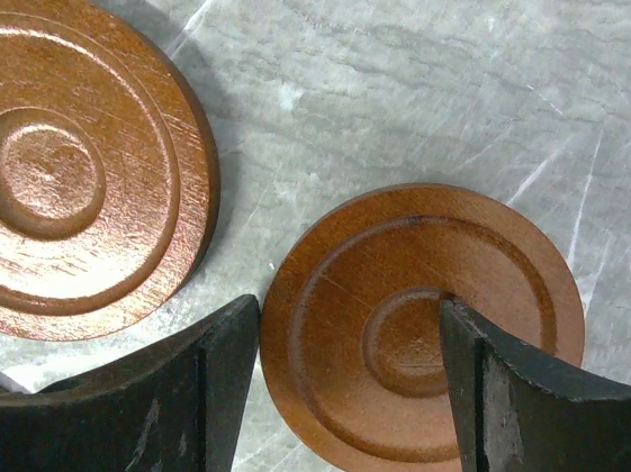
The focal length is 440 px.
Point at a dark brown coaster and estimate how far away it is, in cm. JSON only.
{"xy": [351, 357], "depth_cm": 15.4}
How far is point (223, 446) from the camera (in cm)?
11.4
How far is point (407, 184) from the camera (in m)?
0.142
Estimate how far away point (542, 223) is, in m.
0.150
